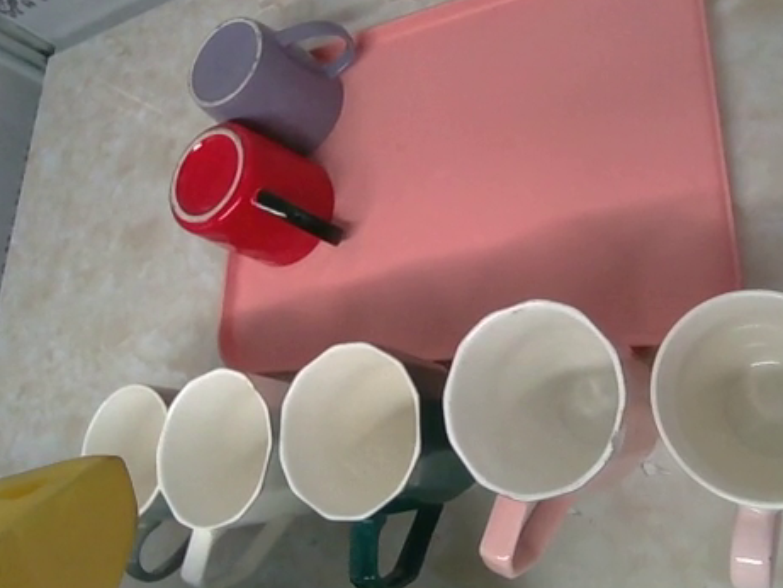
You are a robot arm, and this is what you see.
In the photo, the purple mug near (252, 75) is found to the left of the gripper.
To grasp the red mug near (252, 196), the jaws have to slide left.
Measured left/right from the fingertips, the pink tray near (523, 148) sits forty-four millimetres right.
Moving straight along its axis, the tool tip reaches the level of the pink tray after three hundred sixty-one millimetres.
